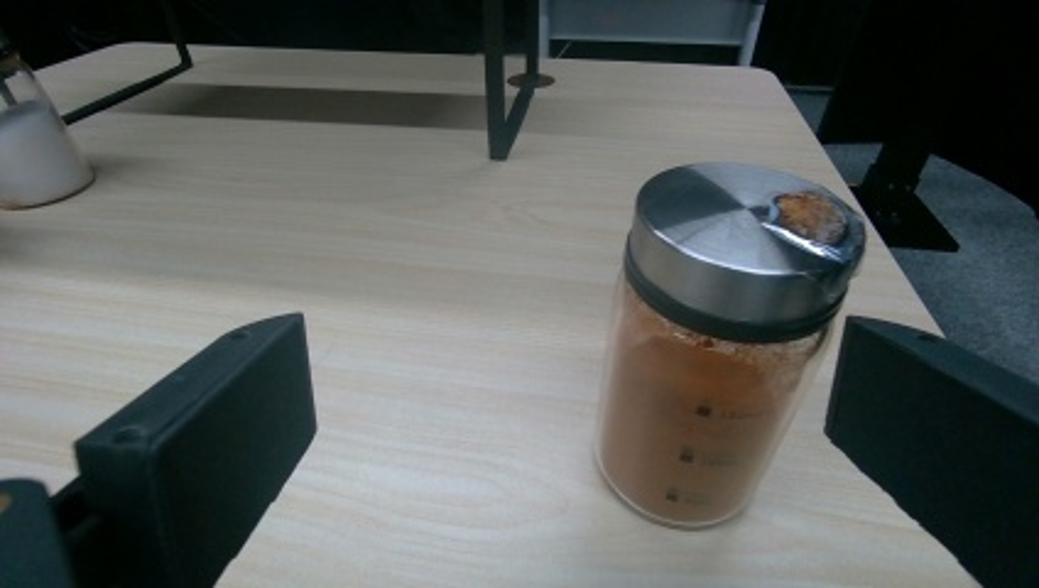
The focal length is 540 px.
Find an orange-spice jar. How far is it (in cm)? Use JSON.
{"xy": [746, 238], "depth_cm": 11.2}
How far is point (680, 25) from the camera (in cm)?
184.1
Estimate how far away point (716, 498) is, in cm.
15.0
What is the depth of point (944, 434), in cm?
7.1
